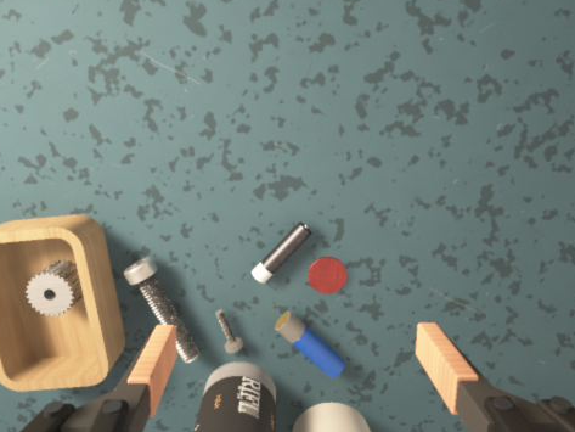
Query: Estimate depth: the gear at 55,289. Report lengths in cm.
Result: 23.7
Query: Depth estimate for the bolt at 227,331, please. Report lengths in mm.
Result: 264
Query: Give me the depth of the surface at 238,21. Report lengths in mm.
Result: 223
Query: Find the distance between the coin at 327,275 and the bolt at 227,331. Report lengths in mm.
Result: 73
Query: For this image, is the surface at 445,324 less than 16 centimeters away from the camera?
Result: No.
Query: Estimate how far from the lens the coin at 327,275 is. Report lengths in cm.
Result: 26.1
